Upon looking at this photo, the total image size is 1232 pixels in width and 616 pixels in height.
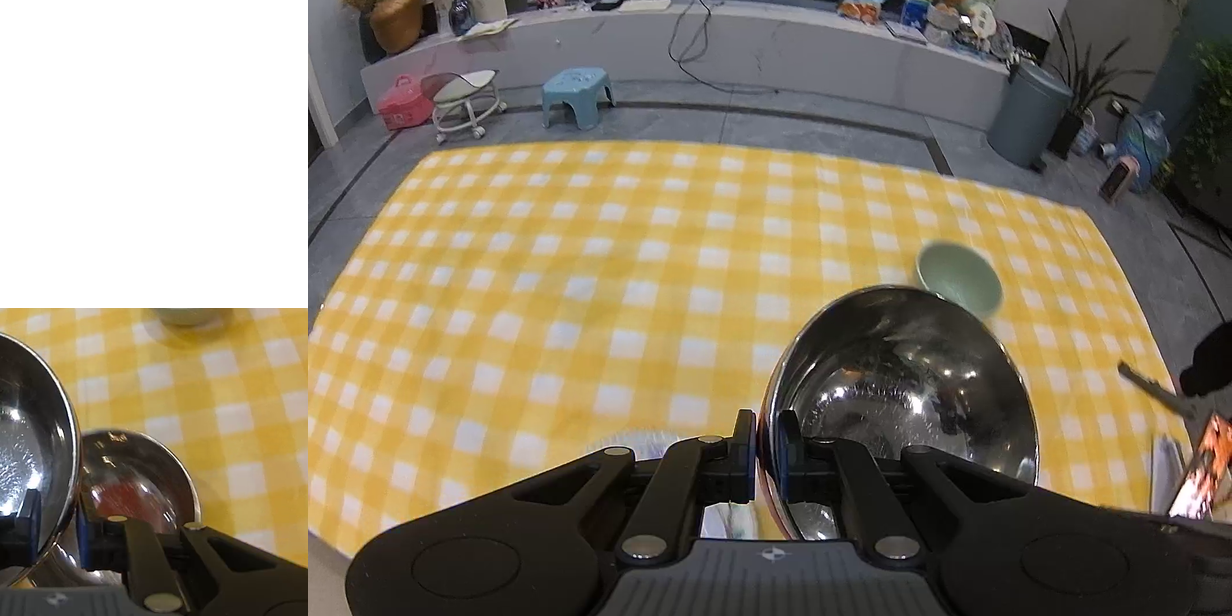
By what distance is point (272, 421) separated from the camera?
1.009 feet

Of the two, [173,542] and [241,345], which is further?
[241,345]

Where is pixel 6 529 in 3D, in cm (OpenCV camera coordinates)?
(-3.9, 1.9, 9.1)

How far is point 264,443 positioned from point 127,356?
16.1cm

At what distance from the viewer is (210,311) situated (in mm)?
311

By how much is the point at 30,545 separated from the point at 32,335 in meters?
0.36

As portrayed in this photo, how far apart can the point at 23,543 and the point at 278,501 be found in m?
0.24

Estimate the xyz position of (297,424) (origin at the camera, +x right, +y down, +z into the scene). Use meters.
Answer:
(0.130, -0.029, 0.301)

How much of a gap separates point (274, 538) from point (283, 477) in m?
0.05

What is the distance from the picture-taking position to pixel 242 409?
0.32 meters

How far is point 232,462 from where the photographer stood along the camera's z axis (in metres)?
0.30

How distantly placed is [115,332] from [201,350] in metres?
0.10

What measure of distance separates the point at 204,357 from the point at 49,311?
0.20 metres

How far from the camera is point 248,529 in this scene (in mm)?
282

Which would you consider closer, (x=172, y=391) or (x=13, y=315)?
(x=172, y=391)

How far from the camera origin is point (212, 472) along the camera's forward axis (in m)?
0.30

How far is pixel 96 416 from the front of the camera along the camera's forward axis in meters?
0.34

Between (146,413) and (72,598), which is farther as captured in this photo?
(146,413)

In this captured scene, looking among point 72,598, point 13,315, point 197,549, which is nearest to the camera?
point 72,598

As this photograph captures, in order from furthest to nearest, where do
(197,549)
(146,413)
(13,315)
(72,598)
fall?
(13,315), (146,413), (197,549), (72,598)

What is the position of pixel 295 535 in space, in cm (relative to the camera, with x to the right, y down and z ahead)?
(11.8, 6.1, 27.3)

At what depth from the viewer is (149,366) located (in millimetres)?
347

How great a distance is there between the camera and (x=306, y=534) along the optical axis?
0.27 meters
